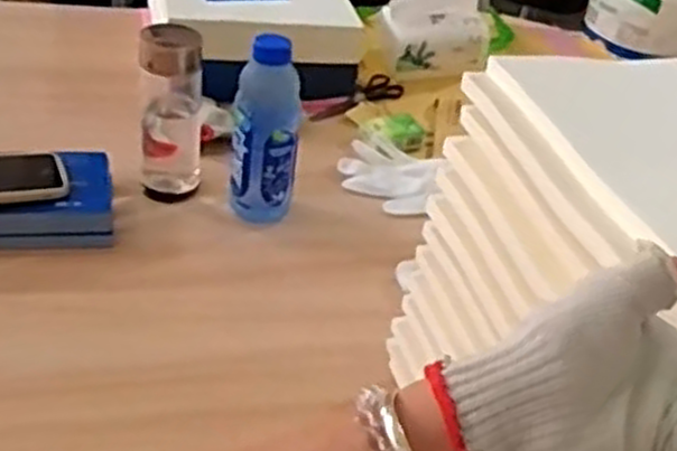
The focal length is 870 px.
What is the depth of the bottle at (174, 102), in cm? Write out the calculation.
Edges: (170, 23), (170, 202)
Real size ≈ 19.5 cm
Size in pixels = 202 − 23 = 179 px
Distance from the camera = focal length × real size ÷ size in pixels = 870 × 19.5 ÷ 179 = 94.8 cm
